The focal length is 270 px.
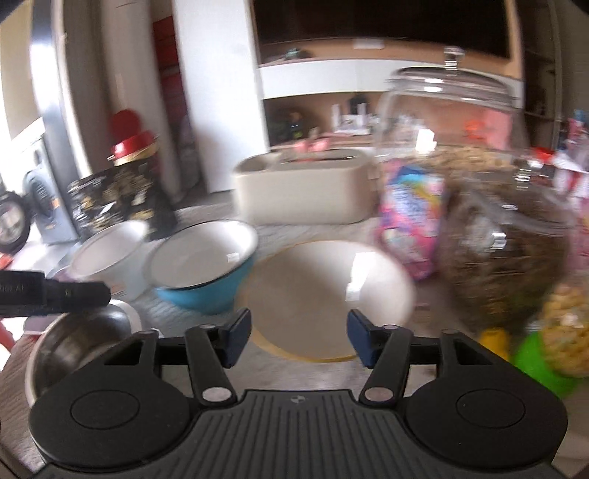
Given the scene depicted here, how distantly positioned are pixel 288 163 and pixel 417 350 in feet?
1.349

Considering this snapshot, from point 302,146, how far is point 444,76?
0.931 feet

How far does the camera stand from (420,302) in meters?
0.298

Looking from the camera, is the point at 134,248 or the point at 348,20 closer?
the point at 134,248

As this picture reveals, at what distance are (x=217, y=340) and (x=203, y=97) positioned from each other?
5.623 ft

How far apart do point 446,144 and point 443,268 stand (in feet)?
0.629

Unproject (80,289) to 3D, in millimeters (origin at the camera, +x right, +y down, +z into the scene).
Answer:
(-163, 30, 155)

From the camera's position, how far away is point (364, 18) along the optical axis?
3.851 ft

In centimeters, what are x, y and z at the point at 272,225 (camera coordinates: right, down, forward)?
(-4.7, -4.1, 48.1)

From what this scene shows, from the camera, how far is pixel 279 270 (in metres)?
0.281

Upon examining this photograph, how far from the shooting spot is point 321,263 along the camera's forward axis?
11.64 inches

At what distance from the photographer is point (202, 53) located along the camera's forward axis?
4.075ft

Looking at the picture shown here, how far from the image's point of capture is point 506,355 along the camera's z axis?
18.7cm

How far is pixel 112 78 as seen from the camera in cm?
115.6

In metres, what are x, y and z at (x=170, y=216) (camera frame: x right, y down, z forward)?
(-0.248, -0.062, 0.489)

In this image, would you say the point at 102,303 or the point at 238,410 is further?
the point at 102,303

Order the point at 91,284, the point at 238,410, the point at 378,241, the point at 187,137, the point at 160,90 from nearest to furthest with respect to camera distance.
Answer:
the point at 238,410 → the point at 91,284 → the point at 378,241 → the point at 160,90 → the point at 187,137

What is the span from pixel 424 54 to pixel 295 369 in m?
1.848

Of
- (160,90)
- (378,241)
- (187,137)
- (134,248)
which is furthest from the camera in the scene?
(187,137)

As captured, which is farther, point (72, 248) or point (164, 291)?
point (72, 248)

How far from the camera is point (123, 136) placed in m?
1.263

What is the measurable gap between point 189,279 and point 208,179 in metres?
1.554

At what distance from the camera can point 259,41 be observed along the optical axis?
4.280 feet
